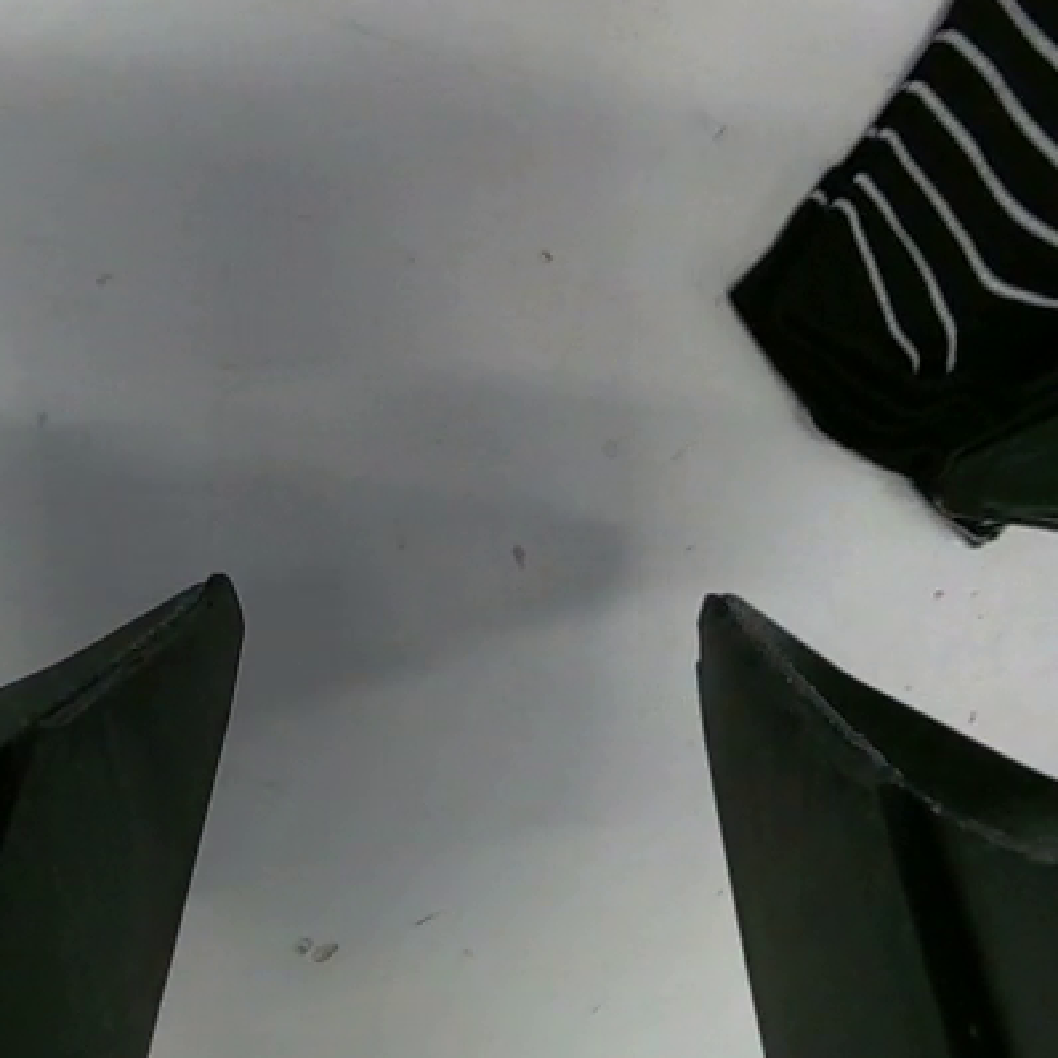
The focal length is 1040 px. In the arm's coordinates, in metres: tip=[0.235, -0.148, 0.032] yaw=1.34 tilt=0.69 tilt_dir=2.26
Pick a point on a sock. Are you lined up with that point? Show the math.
Sock: pixel (974, 248)
Going straight down, the gripper lands at: (405, 551)
Gap right in the picture ≈ 0.109 m
Gap up in the picture ≈ 0.045 m
Picture right, in the arm's axes = (cos(yaw), sin(yaw)) = (cos(1.34), sin(1.34)) = (0.229, 0.973)
Picture up, in the arm's axes = (-sin(yaw), cos(yaw)) = (-0.973, 0.229)
Move = gap right · picture right + gap up · picture up = 0.109 · (0.229, 0.973) + 0.045 · (-0.973, 0.229) = (-0.019, 0.116) m
New position = tip + move = (0.235, -0.148) + (-0.019, 0.116) = (0.216, -0.032) m
Distance to move = √((-0.019)² + 0.116²) = 0.118 m
Lined up (within 0.02 m)? 0.118 ≥ 0.02, so no
